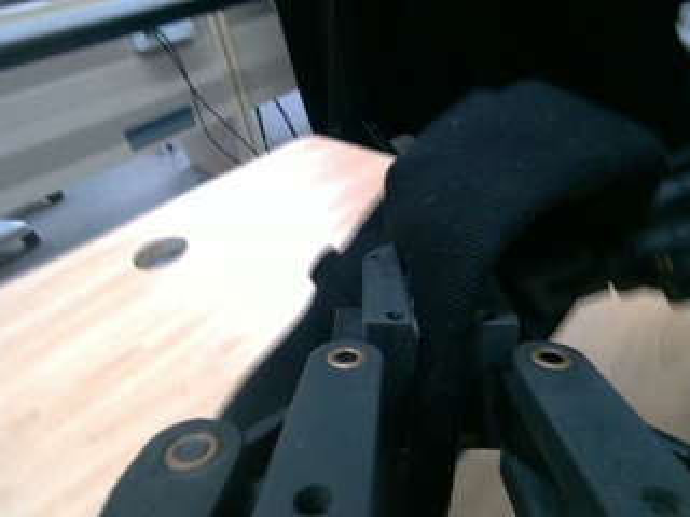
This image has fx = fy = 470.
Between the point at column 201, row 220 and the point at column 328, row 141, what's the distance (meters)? roughly 0.193 m
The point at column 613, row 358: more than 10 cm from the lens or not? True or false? true
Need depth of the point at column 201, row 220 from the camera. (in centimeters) Approximately 47.1 cm.
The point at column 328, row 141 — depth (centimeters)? That's 57.6 cm.
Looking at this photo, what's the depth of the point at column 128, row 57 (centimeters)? That's 121.6 cm.
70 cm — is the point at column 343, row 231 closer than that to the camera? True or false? true
